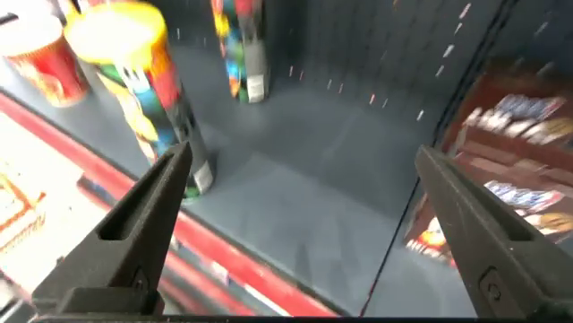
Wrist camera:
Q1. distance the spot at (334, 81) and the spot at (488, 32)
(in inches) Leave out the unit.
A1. 8.3

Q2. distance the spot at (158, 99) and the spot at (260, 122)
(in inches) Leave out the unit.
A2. 8.0

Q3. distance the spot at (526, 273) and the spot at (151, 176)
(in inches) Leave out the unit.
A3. 4.2

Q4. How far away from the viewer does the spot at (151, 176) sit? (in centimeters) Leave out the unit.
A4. 9.9

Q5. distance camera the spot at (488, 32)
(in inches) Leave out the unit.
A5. 12.9

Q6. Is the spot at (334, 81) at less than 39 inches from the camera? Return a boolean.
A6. true

